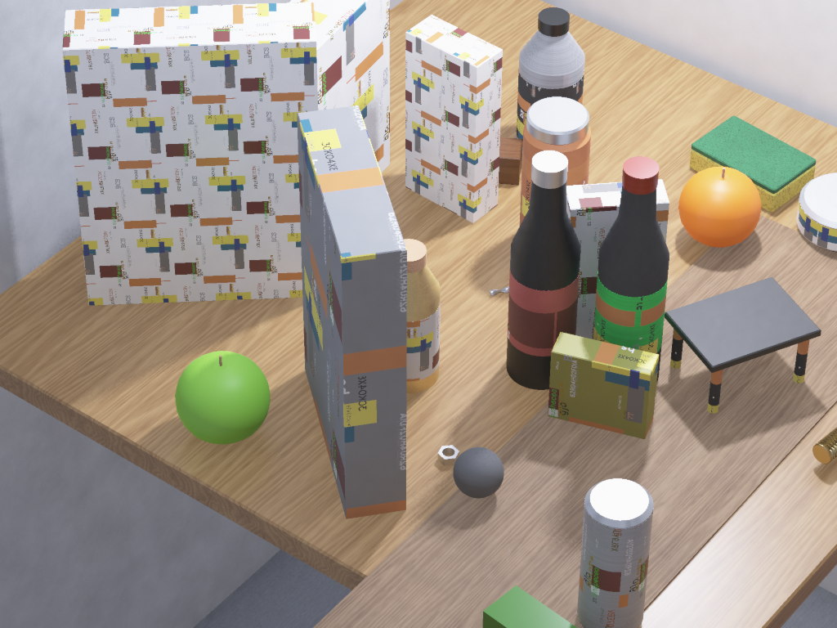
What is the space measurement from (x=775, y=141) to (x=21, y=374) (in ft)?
2.495

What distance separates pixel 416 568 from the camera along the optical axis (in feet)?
6.984

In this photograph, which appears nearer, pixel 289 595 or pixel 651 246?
pixel 651 246

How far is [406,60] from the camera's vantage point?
240.9cm

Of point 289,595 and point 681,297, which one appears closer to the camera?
point 681,297

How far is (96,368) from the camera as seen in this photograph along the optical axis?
91.05 inches

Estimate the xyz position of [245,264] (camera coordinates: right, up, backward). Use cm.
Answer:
(-15.6, 4.5, -235.6)

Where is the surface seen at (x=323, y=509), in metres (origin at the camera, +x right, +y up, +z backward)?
(-0.080, -0.163, -2.183)

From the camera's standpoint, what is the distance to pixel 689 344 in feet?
7.389

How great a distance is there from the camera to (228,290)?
2.375m

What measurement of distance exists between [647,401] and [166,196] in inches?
18.17

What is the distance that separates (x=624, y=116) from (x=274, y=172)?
0.459 metres

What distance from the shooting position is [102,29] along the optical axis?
221.1 cm

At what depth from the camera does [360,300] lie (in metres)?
2.018

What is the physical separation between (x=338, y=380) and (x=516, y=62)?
2.189 ft

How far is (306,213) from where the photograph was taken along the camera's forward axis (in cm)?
215.6
